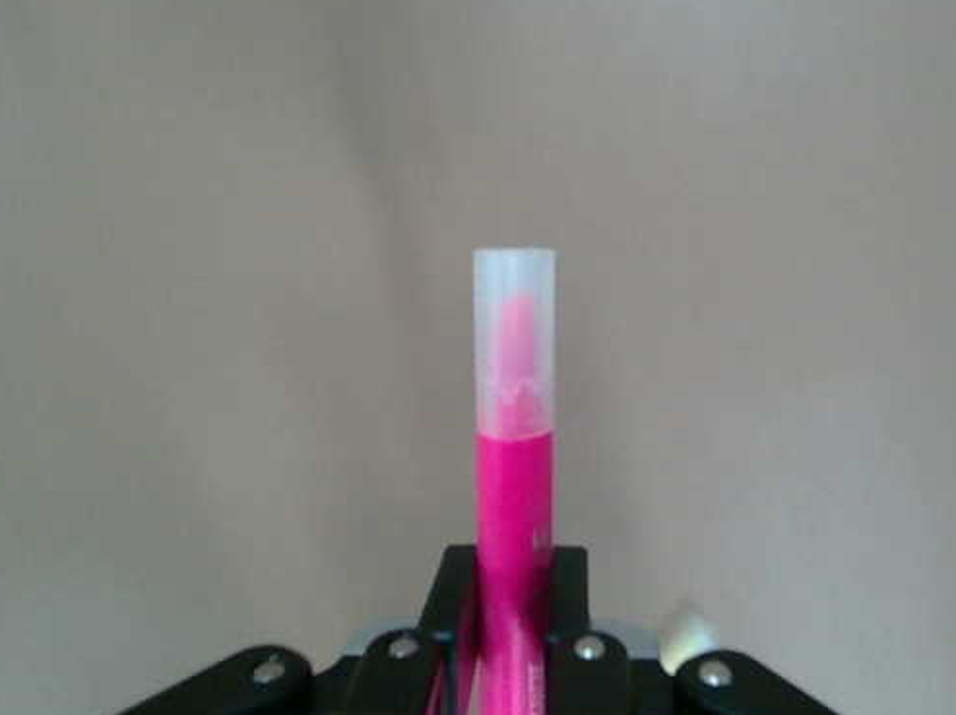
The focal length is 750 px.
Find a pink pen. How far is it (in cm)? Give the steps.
Location: (514, 475)
Edges: (478, 516), (553, 516)
Apparent size = 553 - 478 = 75 px
True size ~ 1.5 cm
Depth = focal length * true size / apparent size = 750 * 1.5 / 75 = 15.0 cm
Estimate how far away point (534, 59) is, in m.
0.29
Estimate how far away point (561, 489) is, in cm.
33.6
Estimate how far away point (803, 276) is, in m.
0.31
